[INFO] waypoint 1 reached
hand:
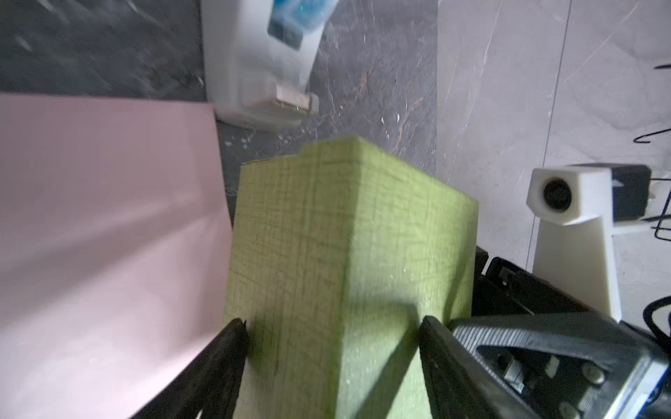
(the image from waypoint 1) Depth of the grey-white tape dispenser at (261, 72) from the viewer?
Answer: 12.1 centimeters
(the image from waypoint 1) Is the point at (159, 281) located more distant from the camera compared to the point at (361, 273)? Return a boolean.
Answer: true
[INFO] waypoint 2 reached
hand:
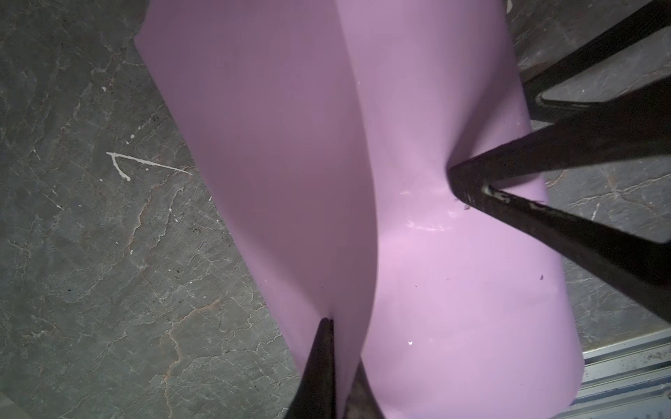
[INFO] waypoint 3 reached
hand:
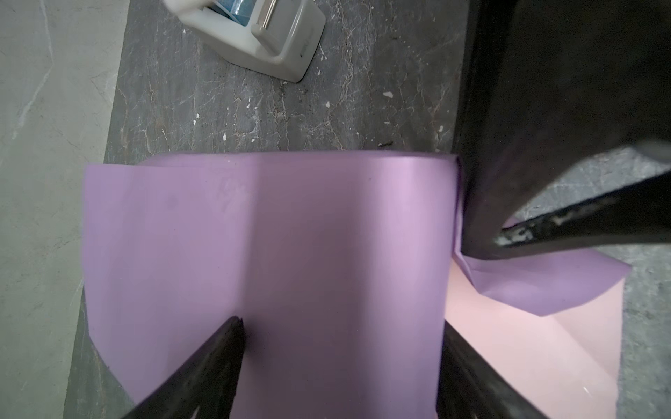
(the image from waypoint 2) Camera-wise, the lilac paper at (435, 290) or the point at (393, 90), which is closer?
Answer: the point at (393, 90)
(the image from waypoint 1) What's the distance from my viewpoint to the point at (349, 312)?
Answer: 6.2 centimeters
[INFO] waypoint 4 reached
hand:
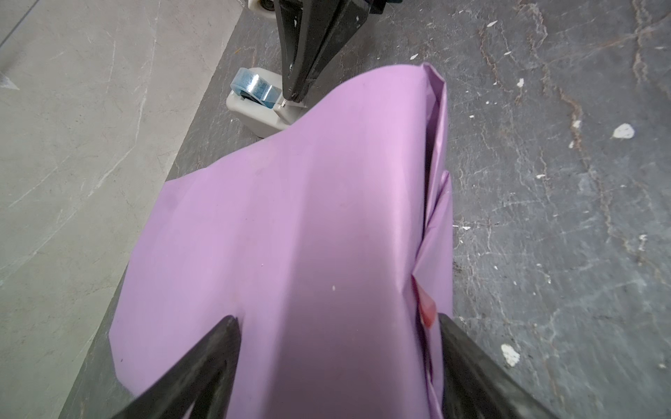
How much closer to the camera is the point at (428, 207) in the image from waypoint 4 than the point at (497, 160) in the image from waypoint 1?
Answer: 40.7 centimeters
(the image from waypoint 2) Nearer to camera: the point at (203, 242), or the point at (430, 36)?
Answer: the point at (430, 36)
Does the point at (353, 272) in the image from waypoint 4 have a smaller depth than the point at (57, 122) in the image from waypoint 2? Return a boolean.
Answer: true
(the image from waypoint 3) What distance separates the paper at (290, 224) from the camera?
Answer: 8.3 centimeters
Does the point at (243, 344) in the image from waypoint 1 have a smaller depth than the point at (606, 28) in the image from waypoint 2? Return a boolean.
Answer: true
